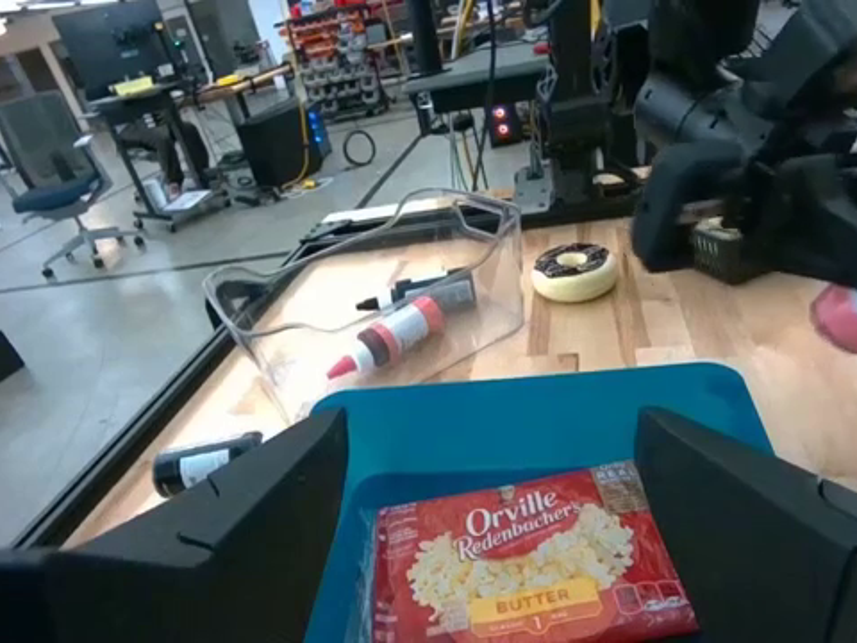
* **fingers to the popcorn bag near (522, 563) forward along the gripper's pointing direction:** 140 mm
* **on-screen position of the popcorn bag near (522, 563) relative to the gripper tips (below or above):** Below
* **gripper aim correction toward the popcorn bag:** Right by 30 mm, down by 159 mm
